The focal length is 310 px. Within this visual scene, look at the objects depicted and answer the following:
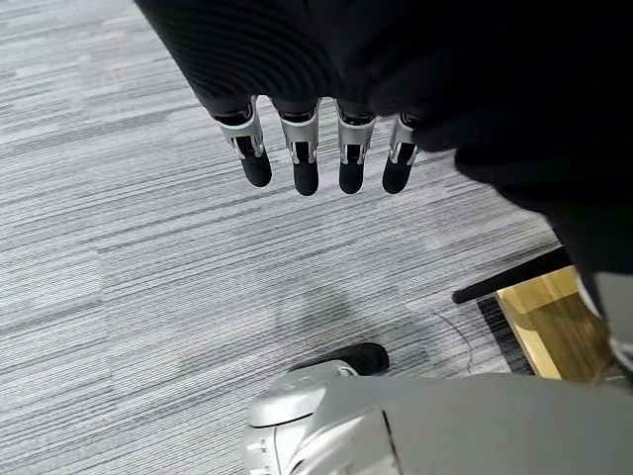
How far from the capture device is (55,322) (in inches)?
20.94

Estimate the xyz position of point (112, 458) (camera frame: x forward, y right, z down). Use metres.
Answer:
(0.479, -0.327, 0.315)

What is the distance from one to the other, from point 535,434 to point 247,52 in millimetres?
136

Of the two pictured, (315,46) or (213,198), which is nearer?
(315,46)

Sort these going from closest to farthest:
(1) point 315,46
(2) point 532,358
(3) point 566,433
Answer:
(1) point 315,46 → (3) point 566,433 → (2) point 532,358

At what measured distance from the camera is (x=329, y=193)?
2.081 ft

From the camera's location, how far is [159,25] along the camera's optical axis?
66 mm

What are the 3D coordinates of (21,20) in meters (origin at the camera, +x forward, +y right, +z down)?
(0.732, -0.739, -0.575)

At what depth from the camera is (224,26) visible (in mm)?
64

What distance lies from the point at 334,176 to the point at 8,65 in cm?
78.8

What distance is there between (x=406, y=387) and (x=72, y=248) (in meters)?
0.65

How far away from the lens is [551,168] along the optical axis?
6.9 cm

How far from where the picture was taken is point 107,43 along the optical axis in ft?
2.36

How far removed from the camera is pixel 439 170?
66.2 centimetres

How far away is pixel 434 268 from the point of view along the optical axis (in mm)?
595

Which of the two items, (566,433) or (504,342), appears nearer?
(566,433)

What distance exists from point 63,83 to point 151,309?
560 millimetres
